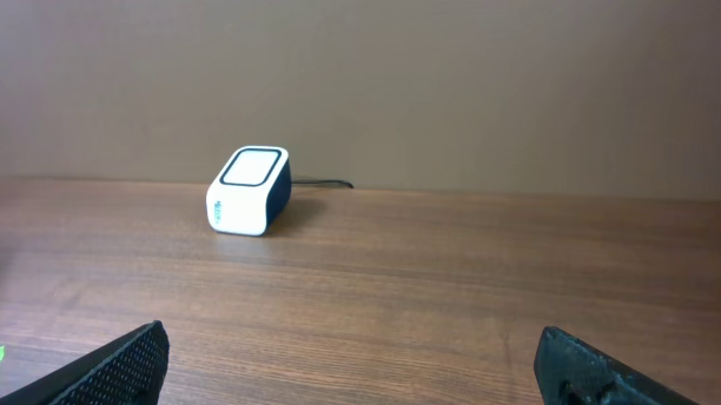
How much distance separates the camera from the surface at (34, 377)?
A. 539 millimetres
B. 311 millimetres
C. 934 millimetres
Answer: B. 311 millimetres
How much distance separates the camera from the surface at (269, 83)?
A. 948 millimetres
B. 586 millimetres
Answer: B. 586 millimetres
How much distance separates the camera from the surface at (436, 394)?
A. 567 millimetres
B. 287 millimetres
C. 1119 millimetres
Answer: B. 287 millimetres
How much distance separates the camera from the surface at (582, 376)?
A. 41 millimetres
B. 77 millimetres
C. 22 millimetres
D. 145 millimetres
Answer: B. 77 millimetres
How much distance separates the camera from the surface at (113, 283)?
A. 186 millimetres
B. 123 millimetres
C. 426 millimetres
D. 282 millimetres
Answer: C. 426 millimetres
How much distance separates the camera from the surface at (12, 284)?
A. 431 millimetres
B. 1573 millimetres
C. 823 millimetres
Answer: A. 431 millimetres
